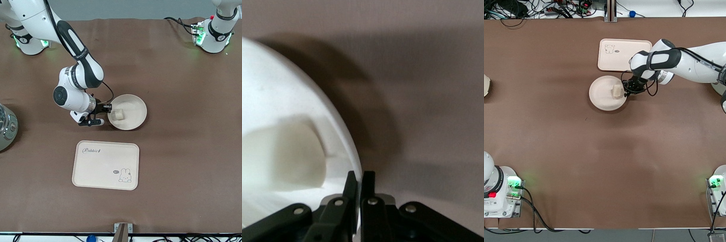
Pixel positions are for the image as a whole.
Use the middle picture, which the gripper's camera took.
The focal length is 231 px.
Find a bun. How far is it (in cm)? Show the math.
Position in the image: (277, 156)
Opposite edges: (272, 127), (278, 190)
Apparent span = √((278 − 272)² + (190 − 127)²) = 63 px
True span ≈ 5.3 cm
Distance = focal length × true span / apparent span = 231 × 5.3 / 63 = 19.4 cm
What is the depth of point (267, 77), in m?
0.18
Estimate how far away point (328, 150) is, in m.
0.18
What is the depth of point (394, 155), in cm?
16.5
